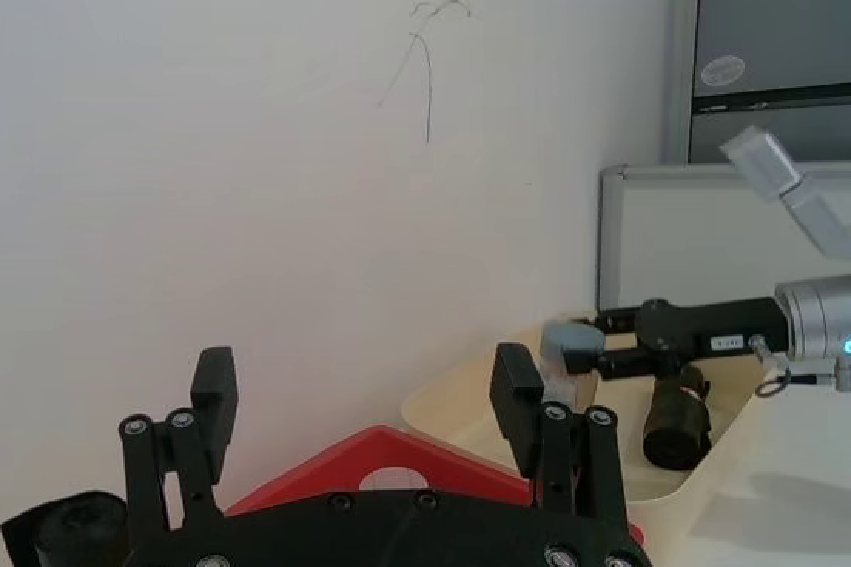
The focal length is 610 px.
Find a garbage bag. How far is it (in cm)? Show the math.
Location: (676, 422)
Endpoints: (646, 418), (709, 418)
Apparent size = 709 − 646 = 63 px
Physical size ≈ 6.4 cm
Depth = focal length × physical size / apparent size = 610 × 6.4 / 63 = 62.0 cm
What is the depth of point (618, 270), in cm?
101.4
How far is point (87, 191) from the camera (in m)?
0.38
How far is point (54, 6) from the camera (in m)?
0.35
